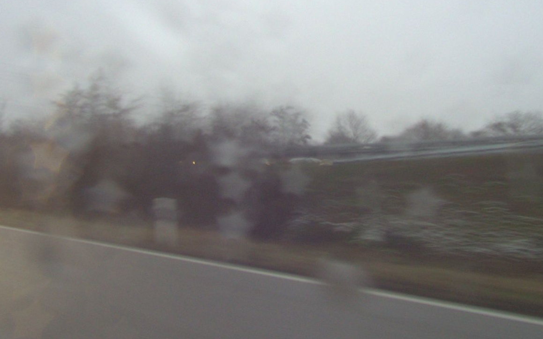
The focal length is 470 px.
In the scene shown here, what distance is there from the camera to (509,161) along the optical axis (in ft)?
53.7

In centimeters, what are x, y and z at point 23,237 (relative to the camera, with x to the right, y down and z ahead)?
(-631, 167, 1180)

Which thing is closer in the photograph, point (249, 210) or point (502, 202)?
point (502, 202)

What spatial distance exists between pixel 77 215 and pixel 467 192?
1507 centimetres

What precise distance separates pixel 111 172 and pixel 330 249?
8.77 m

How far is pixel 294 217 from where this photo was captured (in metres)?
19.7

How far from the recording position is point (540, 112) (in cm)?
1809

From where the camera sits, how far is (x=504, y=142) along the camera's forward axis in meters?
19.2

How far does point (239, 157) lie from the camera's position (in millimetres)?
18384

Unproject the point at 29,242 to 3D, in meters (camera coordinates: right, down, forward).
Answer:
(-5.60, 1.64, 10.75)

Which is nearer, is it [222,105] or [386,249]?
[386,249]

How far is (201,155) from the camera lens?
1639cm

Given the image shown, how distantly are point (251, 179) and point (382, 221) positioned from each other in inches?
193

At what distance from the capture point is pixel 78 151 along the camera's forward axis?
21.7 metres

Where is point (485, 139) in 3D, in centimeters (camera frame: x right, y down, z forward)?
(871, -118, 1926)

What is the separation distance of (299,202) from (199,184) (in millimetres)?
5838

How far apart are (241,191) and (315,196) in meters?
4.08

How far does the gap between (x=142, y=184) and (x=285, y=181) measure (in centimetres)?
637

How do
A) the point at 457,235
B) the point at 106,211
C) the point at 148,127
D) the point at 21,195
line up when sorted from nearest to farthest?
the point at 457,235 → the point at 106,211 → the point at 148,127 → the point at 21,195

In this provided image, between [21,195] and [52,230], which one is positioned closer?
[52,230]

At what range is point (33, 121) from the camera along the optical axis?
26.6m

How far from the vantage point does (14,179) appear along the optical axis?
2386 centimetres

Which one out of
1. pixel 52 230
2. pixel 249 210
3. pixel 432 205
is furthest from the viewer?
pixel 249 210
